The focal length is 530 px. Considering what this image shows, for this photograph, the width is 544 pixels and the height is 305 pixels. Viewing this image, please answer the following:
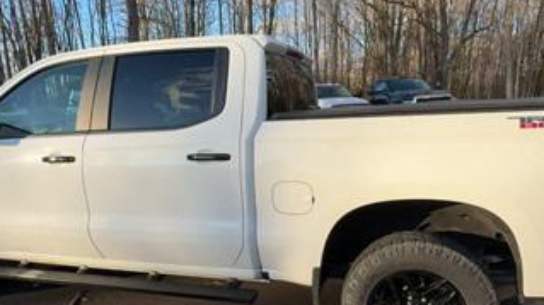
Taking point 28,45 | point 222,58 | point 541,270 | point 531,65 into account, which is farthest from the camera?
point 531,65

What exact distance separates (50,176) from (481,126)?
2737mm

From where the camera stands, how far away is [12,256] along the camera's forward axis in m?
3.92

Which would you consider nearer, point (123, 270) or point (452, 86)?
point (123, 270)

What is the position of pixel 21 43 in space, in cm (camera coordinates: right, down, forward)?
(-1154, -496, 2480)

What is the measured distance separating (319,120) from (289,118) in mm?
246

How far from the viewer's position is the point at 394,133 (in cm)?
286

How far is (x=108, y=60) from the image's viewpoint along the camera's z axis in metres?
3.62

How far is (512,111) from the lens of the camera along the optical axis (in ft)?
8.80

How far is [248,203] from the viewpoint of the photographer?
319 cm

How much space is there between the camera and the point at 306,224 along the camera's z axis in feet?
10.1

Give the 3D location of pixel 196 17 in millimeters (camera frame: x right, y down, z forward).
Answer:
(-3842, -6801, 27760)

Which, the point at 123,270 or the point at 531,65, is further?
the point at 531,65

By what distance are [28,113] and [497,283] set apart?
332cm

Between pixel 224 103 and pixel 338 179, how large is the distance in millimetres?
860

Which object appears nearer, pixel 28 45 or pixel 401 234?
pixel 401 234

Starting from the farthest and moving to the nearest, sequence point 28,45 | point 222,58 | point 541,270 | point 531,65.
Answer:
point 531,65 → point 28,45 → point 222,58 → point 541,270

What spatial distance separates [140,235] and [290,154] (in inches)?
46.8

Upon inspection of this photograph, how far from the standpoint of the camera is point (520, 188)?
268 centimetres

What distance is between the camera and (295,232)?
10.2 ft

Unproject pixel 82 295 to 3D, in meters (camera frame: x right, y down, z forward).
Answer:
(-1.57, 1.19, 4.29)

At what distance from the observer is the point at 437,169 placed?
9.14 feet

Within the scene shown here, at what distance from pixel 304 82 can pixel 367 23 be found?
30805 millimetres
